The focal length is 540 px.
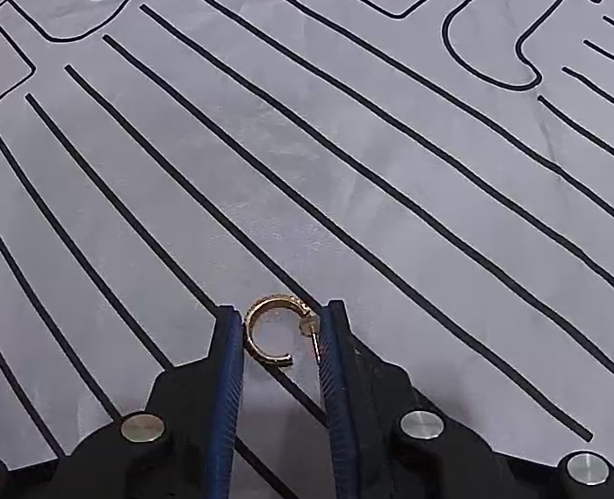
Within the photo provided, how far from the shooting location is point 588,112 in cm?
14.9

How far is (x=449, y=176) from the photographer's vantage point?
0.145 meters

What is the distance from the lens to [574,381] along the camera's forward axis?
0.386 feet

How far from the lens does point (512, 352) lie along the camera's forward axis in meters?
0.123

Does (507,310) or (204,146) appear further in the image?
(204,146)

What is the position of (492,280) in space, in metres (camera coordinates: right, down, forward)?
(0.046, 0.008, 0.131)

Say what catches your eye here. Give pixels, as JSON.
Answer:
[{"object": "small gold hoop earring", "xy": [273, 332]}]

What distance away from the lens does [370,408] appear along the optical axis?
0.286 ft

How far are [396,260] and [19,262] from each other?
0.108 meters

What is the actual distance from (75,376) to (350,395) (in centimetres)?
7.8

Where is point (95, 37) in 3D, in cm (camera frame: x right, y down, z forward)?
(-8.0, -7.9, 18.3)

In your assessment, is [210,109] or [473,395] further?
[210,109]

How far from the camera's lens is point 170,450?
0.077m

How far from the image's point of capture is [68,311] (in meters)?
0.138

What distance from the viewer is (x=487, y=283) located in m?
0.131

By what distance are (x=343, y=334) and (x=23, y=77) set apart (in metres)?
0.157

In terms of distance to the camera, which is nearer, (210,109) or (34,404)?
(34,404)

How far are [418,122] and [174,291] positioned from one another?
0.274 ft
